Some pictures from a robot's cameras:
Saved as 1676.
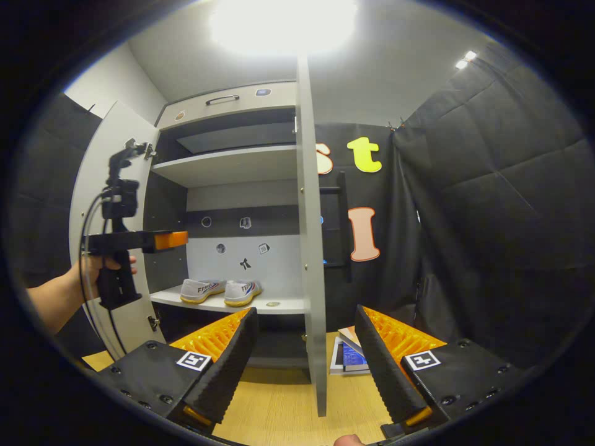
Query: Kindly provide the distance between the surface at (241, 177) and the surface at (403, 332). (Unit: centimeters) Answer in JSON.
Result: {"answer_cm": 69.7}
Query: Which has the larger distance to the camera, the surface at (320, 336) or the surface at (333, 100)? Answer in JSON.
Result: {"answer": "surface at (333, 100)"}
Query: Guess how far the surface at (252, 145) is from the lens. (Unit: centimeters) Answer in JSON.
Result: {"answer_cm": 71.3}
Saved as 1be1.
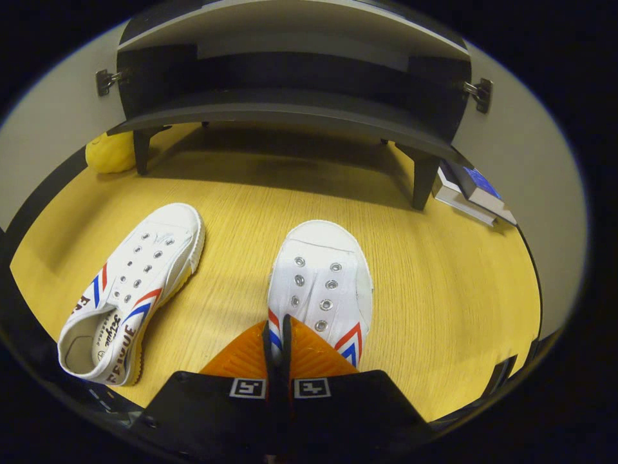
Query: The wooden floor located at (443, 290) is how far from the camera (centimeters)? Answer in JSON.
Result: {"answer_cm": 20.1}
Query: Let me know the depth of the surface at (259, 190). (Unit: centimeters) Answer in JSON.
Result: {"answer_cm": 26.2}
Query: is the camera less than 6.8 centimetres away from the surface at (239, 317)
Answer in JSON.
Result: {"answer": false}
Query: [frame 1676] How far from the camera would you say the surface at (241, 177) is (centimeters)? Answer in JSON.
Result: {"answer_cm": 67.8}
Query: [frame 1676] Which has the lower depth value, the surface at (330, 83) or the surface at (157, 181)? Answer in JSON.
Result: {"answer": "surface at (157, 181)"}
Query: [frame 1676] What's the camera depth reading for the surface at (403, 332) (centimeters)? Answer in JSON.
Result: {"answer_cm": 8.8}
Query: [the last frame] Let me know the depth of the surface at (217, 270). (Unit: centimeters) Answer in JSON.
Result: {"answer_cm": 17.9}
